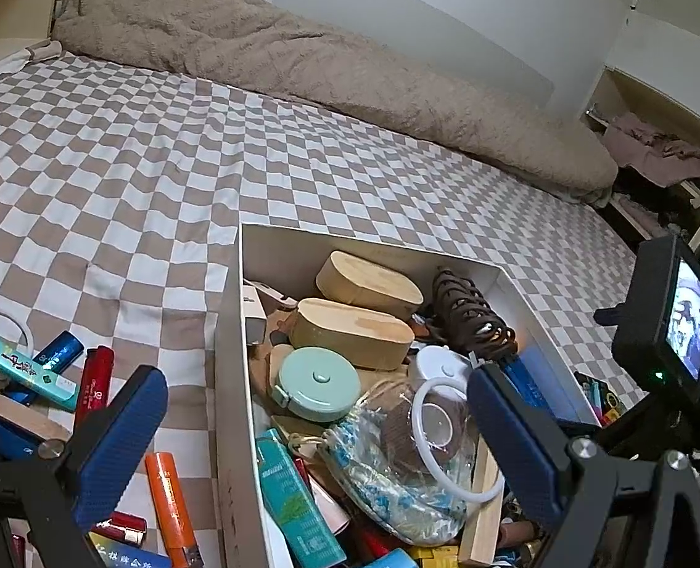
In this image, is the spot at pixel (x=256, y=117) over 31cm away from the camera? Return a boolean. true
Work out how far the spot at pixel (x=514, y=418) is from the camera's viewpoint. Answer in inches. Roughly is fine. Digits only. 3
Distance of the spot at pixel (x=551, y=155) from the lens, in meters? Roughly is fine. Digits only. 1.09
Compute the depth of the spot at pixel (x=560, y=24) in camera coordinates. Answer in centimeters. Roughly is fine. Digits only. 110
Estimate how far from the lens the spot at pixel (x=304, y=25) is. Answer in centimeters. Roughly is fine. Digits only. 86
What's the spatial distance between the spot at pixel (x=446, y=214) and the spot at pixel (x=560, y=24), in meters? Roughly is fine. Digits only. 1.21
